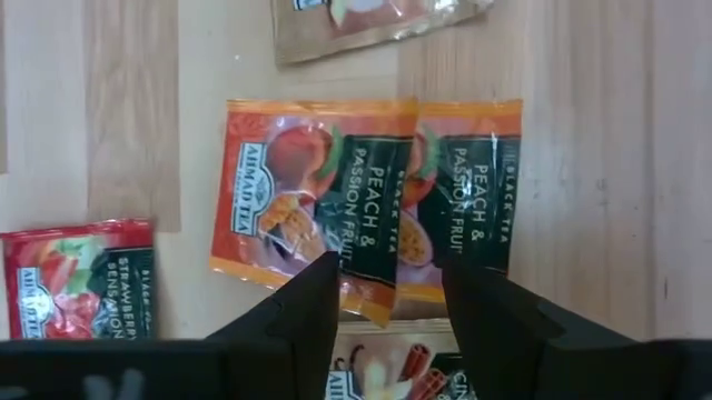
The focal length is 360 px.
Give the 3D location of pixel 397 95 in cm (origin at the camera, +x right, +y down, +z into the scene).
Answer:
(1.4, -3.7, 12.5)

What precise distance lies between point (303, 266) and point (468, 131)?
0.07 metres

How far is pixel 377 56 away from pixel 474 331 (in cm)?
9.4

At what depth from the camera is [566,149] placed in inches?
4.47

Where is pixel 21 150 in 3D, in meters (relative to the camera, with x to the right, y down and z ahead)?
(-0.151, -0.024, 0.161)

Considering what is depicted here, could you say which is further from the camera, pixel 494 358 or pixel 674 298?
pixel 674 298

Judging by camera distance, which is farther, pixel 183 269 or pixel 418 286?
pixel 183 269

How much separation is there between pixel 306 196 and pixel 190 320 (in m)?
0.07

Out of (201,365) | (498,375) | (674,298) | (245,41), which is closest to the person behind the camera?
(201,365)

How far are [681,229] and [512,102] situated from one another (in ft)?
0.20

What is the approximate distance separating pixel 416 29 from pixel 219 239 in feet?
0.34

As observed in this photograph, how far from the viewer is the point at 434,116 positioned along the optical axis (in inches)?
4.76

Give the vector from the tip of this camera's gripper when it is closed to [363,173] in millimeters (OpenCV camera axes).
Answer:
(-9, -28, 11)

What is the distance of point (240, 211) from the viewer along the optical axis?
13.4cm

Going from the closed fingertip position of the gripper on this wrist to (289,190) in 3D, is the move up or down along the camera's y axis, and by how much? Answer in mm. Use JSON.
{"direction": "up", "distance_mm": 23}

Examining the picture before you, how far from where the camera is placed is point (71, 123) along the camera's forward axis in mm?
155

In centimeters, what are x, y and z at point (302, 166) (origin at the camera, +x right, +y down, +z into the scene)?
(-2.0, -1.3, 12.7)

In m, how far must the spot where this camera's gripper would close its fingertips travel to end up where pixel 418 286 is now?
0.02

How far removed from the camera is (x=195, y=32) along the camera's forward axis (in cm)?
14.1

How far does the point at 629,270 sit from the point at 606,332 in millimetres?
64

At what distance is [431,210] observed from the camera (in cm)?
11.9

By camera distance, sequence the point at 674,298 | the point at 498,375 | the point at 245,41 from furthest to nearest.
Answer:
the point at 245,41, the point at 674,298, the point at 498,375

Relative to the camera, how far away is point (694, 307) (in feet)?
0.35

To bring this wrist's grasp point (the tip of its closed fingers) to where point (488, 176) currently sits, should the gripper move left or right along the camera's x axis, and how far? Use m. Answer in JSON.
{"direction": "right", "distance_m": 0.032}

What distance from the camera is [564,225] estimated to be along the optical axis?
114mm

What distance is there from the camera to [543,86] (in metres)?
0.12
